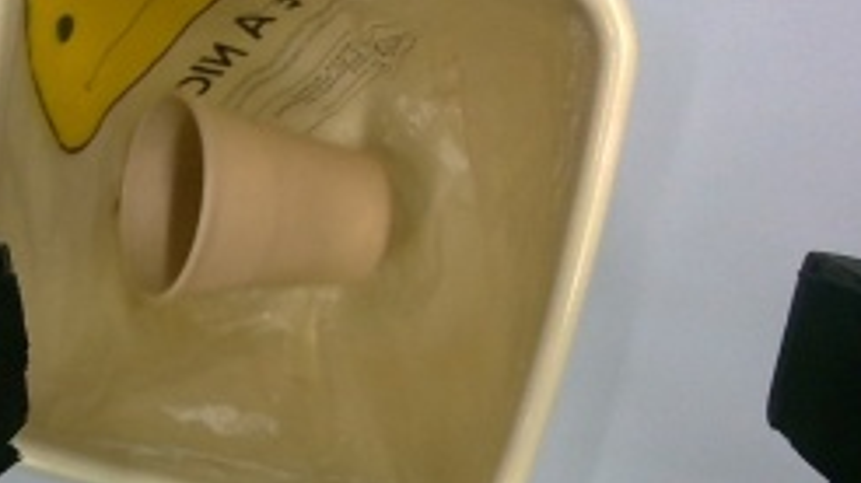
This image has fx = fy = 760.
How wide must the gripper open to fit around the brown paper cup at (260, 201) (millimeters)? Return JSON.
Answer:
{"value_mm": 54}
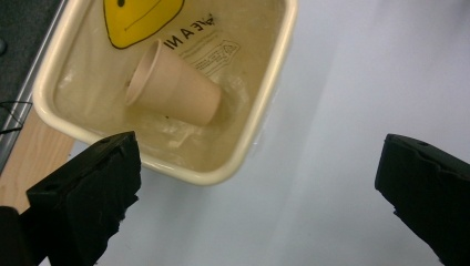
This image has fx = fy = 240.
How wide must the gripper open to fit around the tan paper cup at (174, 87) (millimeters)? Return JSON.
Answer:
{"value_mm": 56}
